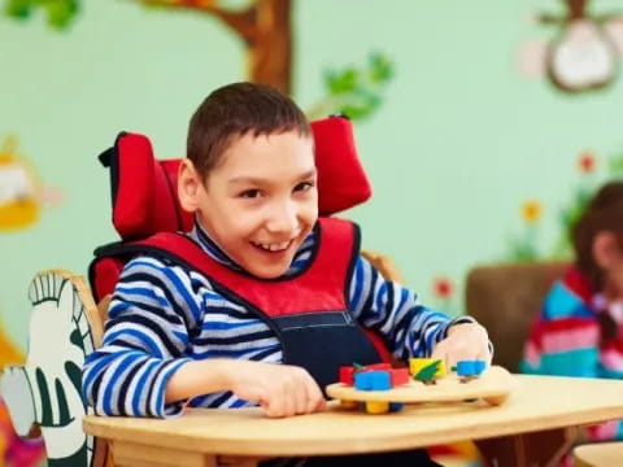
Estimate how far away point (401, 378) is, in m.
1.980
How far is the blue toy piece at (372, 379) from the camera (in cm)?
194.8
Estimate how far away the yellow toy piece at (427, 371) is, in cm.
200.2
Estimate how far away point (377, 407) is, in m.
1.955
